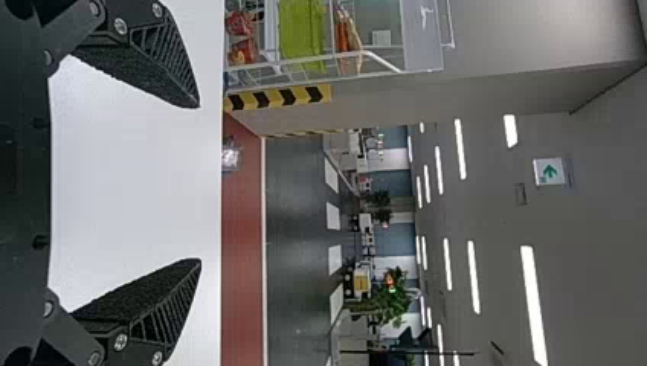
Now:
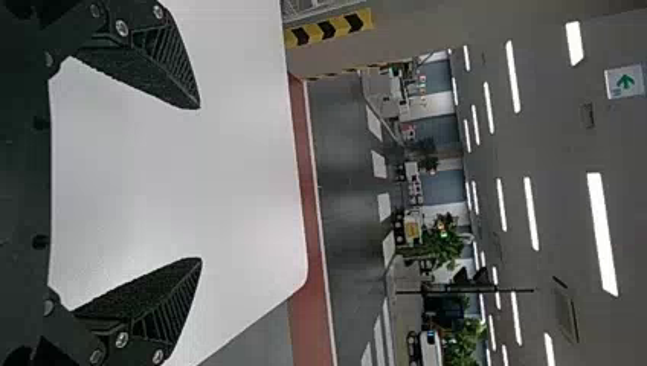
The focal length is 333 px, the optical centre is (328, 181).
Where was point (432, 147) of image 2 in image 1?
[387, 199]
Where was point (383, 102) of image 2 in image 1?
[342, 156]
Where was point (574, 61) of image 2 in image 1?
[510, 144]
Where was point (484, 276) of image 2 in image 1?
[428, 338]
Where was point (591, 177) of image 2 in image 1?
[524, 250]
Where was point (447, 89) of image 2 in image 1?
[403, 146]
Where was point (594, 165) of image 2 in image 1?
[527, 240]
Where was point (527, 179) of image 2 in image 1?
[470, 242]
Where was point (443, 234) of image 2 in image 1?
[391, 289]
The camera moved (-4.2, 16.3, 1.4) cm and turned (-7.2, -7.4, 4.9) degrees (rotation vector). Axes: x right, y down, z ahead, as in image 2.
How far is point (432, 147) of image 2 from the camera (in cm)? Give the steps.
Same point in image 1: (387, 199)
Lens distortion: small
Corrected for the turn = (387, 199) rotated by (7.2, 7.4, -4.9) degrees = (432, 150)
Parallax in y = 150 - 147 = 3 px, too small to triangulate
Estimated depth ≈ 1082.8 cm
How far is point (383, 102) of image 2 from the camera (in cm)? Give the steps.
Same point in image 1: (342, 156)
Lens distortion: small
Corrected for the turn = (342, 156) rotated by (7.2, 7.4, -4.9) degrees = (382, 110)
Parallax in y = 110 - 102 = 8 px, too small to triangulate
Estimated depth ≈ 843.2 cm
